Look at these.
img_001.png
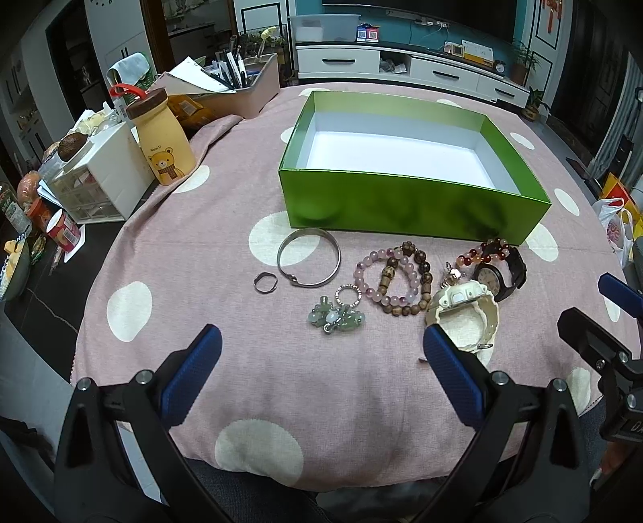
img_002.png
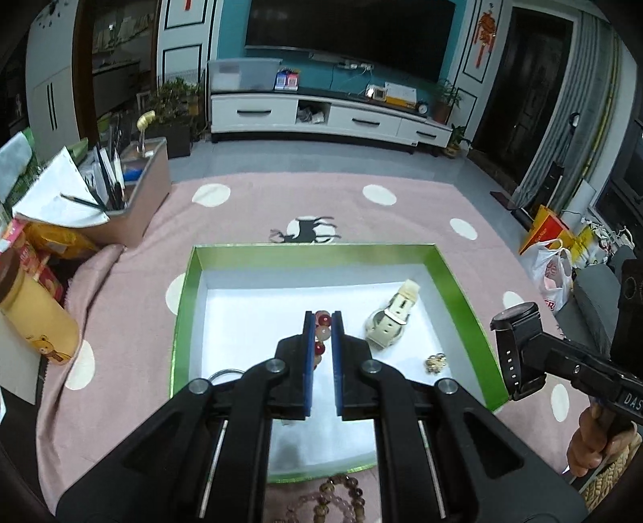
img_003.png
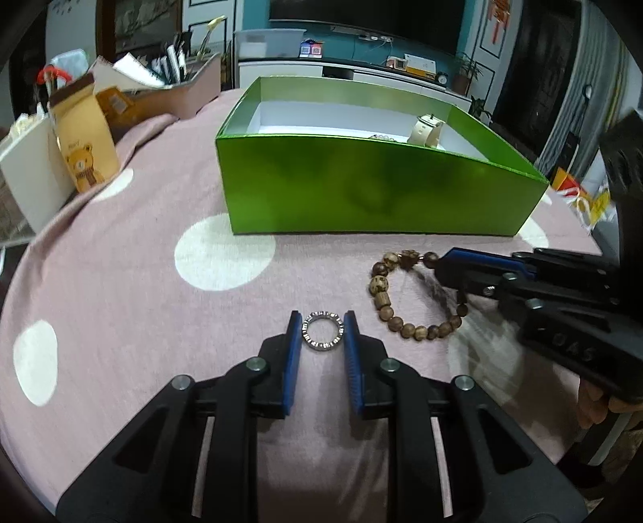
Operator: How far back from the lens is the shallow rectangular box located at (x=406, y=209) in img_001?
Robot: About 211 millimetres.
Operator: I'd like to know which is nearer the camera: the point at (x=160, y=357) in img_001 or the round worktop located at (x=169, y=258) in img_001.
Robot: The point at (x=160, y=357) in img_001.
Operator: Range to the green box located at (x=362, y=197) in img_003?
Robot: About 153 millimetres.
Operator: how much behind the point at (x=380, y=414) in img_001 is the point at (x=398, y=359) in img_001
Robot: About 23 millimetres.
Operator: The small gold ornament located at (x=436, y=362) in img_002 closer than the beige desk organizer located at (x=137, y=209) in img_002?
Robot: Yes.
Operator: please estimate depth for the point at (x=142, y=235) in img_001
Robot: About 257 millimetres.
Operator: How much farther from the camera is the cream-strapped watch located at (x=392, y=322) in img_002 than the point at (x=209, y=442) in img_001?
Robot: 82 millimetres.
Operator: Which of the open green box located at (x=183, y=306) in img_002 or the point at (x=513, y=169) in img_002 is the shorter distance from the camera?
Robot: The open green box located at (x=183, y=306) in img_002.
